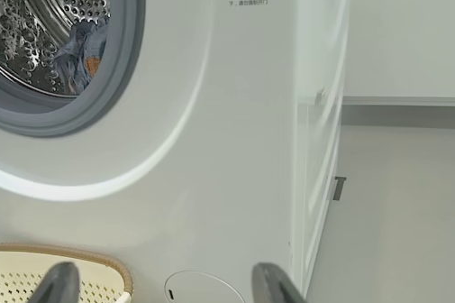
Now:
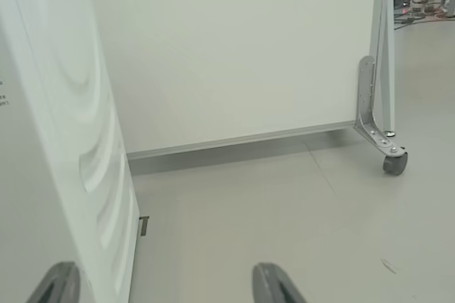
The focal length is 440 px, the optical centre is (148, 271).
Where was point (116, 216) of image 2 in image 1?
[322, 174]
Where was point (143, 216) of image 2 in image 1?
[339, 177]
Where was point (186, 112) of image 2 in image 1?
[430, 55]
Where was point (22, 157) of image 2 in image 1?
[261, 80]
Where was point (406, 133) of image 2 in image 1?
out of view
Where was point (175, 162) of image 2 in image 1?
[387, 117]
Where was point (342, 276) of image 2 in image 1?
out of view
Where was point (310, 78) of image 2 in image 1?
out of view
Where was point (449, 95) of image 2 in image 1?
out of view
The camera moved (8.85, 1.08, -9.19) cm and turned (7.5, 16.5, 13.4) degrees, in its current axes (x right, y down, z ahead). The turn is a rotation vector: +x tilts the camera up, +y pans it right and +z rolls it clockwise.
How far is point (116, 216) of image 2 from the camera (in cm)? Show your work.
Same point in image 1: (322, 174)
Lens distortion: small
Without the rotation = (322, 174) rotated by (-7.5, -16.5, -13.4) degrees = (168, 217)
Disparity in x = 168 - 116 = 52 px
Pixels from centre = 168 - 148 = 20 px
Depth = (focal length * move right - pixels from centre * move ahead) / disparity = (440 * 8.85 - 20 * (-9.19)) / 52 = (3894 - (-183.8)) / 52 = 4077.8 / 52 = 78.4 cm
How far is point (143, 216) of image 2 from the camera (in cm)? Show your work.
Same point in image 1: (339, 177)
Lens distortion: small
Without the rotation = (339, 177) rotated by (-7.5, -16.5, -13.4) degrees = (183, 217)
Disparity in x = 183 - 143 = 40 px
Pixels from centre = 183 - 148 = 35 px
Depth = (focal length * move right - pixels from centre * move ahead) / disparity = (440 * 8.85 - 35 * (-9.19)) / 40 = (3894 - (-321.65)) / 40 = 4215.65 / 40 = 105.4 cm
